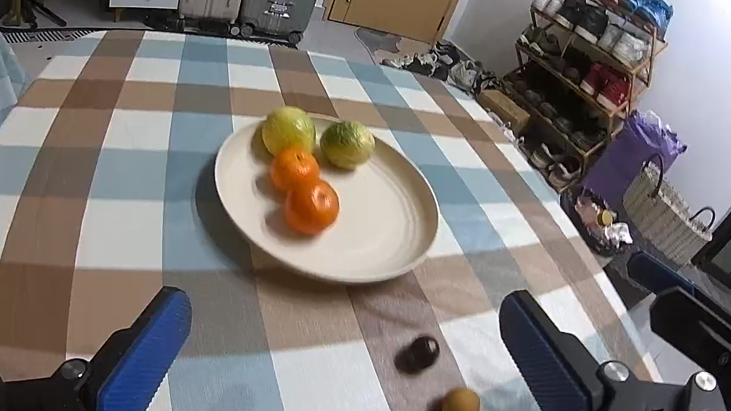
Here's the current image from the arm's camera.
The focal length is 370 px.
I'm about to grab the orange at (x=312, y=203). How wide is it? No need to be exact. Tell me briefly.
About 41 mm across.

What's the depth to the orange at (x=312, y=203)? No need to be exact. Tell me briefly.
274 mm, roughly.

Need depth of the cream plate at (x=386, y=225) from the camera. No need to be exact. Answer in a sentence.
It's roughly 333 mm from the lens.

